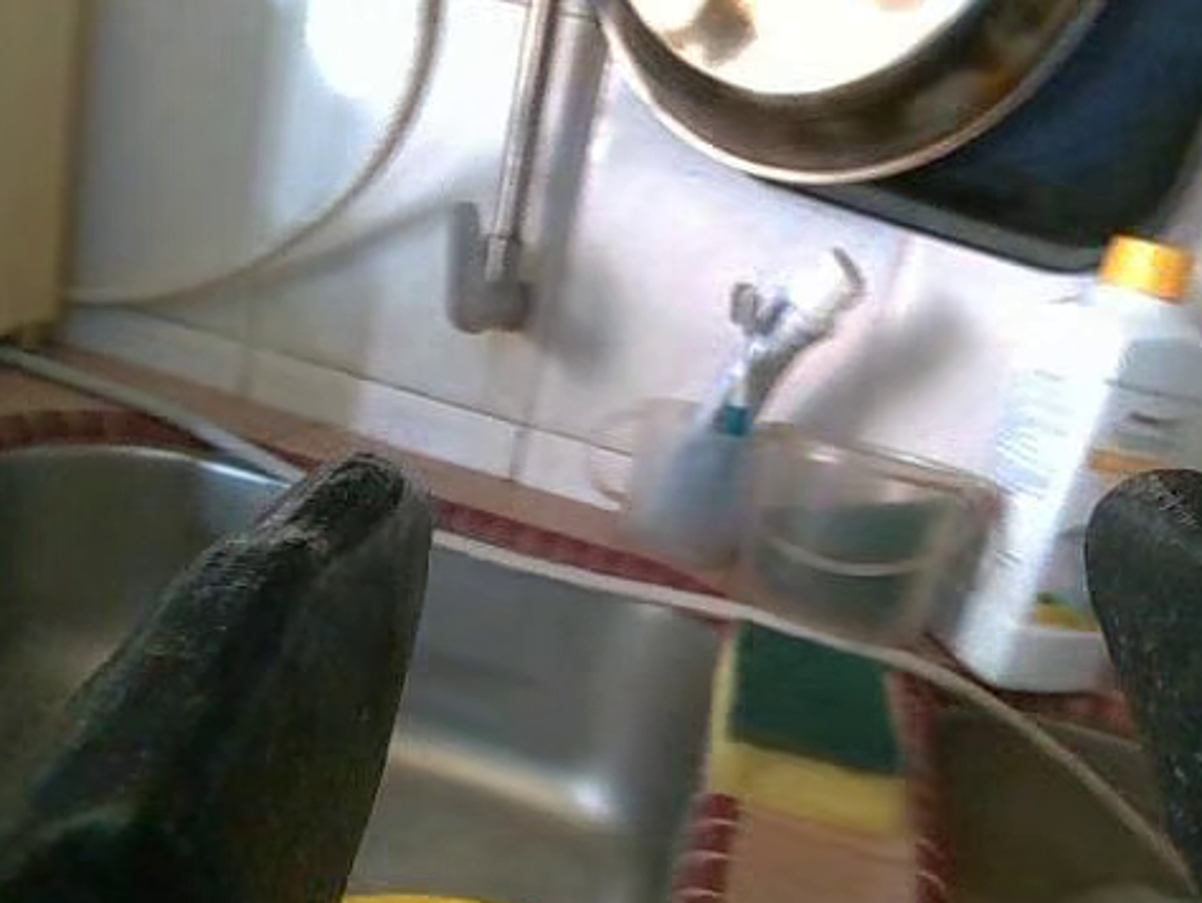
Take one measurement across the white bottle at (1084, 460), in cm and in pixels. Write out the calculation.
True span: about 22.4 cm
Edge pixels: (996, 684), (1168, 247)
Apparent span = sqrt((1168 - 996)^2 + (684 - 247)^2) = 470 px
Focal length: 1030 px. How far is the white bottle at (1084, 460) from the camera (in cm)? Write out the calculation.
Depth = focal length * true span / apparent span = 1030 * 22.4 / 470 = 49.1 cm
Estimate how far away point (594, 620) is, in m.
0.544
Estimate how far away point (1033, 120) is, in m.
0.491
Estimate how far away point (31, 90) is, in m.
0.569
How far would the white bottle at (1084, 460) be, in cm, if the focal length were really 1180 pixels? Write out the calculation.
Depth = focal length * true span / apparent span = 1180 * 22.4 / 470 = 56.2 cm
